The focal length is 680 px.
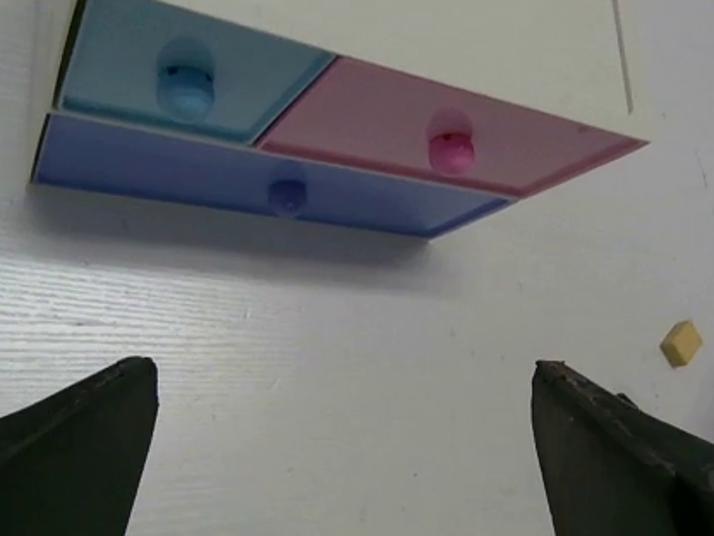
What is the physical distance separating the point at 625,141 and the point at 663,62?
395mm

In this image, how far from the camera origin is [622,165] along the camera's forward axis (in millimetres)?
549

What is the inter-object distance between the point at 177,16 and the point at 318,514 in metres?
0.248

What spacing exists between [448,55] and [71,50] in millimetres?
124

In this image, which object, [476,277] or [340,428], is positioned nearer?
[340,428]

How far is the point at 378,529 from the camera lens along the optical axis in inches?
14.02

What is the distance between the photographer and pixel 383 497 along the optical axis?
36.3 centimetres

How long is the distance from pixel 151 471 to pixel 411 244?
20.0 centimetres

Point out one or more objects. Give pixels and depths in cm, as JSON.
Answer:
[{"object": "light blue drawer", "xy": [181, 69], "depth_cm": 22.4}]

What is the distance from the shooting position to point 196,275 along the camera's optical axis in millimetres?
342

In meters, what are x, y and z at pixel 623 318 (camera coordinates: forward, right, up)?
(0.503, 0.201, -0.038)

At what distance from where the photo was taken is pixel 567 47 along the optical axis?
10.94 inches

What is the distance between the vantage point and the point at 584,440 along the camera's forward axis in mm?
111

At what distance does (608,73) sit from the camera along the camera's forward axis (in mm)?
288

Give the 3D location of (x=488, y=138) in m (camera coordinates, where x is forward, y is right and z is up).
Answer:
(0.283, 0.055, 0.054)

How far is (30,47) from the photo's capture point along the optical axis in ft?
1.078

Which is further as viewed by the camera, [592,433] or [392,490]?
[392,490]

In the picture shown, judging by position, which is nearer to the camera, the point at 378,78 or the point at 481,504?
the point at 378,78
